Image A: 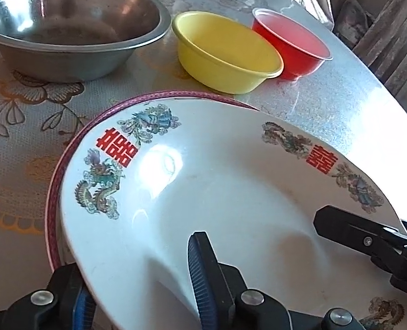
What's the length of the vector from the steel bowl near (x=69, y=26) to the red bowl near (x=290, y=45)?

23.3 centimeters

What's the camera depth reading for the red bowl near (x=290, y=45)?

30.7 centimeters

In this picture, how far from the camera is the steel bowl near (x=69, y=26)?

24.7 centimeters

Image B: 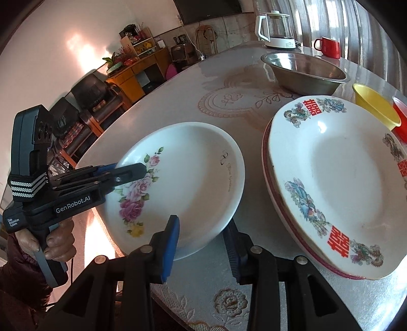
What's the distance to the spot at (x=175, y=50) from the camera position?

195.4 centimeters

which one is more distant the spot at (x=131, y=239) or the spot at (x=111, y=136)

The spot at (x=111, y=136)

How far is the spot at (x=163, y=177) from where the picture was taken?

17.0 centimeters

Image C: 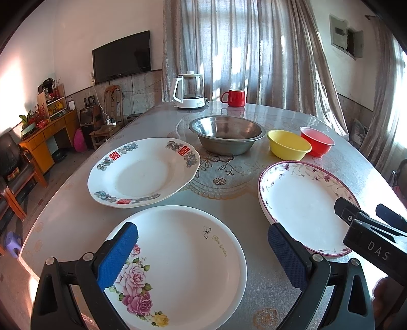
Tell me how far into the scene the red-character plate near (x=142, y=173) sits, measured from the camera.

27.9 centimeters

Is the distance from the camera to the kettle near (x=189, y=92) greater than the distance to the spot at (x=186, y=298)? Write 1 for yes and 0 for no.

1

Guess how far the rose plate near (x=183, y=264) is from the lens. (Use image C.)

14.2 centimeters

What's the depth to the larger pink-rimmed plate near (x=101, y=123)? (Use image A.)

15.2 centimeters

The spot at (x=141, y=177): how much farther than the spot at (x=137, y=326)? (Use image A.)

7.0 centimeters

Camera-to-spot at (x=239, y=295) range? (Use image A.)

8.1 centimeters

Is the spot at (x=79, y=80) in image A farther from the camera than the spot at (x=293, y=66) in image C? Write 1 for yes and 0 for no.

0

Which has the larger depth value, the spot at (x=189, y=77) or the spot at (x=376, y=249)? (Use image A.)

The spot at (x=189, y=77)

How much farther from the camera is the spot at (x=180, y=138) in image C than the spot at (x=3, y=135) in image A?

25.2 centimeters

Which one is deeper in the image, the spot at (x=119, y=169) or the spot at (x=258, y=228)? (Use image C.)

The spot at (x=119, y=169)

